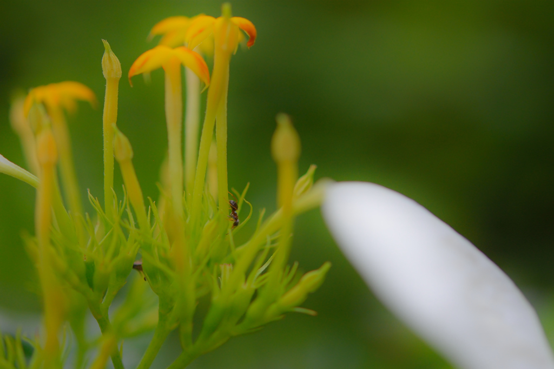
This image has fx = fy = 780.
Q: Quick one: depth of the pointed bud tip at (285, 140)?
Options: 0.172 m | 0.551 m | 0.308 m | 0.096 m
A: 0.096 m
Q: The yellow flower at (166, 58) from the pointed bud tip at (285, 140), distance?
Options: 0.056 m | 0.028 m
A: 0.028 m
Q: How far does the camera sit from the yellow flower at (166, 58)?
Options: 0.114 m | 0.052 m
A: 0.114 m
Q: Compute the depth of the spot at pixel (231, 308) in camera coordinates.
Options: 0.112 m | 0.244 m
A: 0.112 m
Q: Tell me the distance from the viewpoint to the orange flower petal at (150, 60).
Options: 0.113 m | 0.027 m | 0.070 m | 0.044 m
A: 0.113 m
